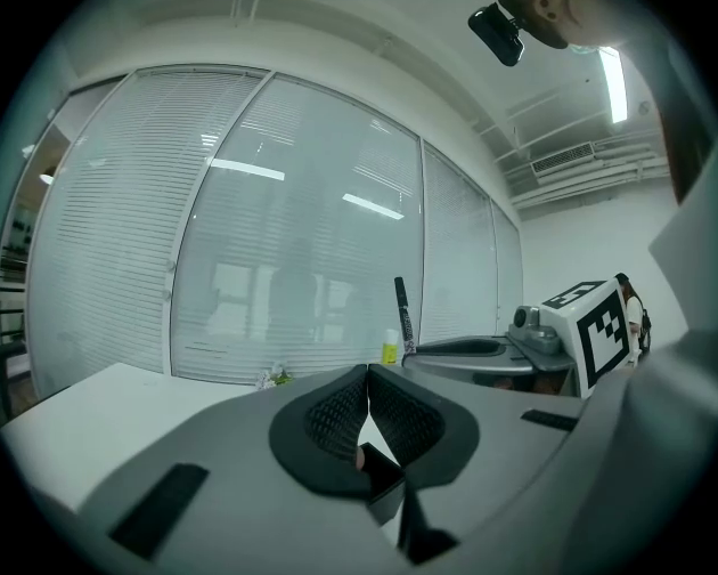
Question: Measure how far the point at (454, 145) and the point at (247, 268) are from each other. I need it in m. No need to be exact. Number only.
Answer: 1.98

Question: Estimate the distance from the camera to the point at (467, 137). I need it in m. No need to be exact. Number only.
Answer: 1.45

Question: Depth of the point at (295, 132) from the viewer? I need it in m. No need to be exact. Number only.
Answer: 0.61

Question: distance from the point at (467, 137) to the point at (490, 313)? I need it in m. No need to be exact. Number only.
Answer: 2.05

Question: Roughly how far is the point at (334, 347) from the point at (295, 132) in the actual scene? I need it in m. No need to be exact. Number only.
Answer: 0.98

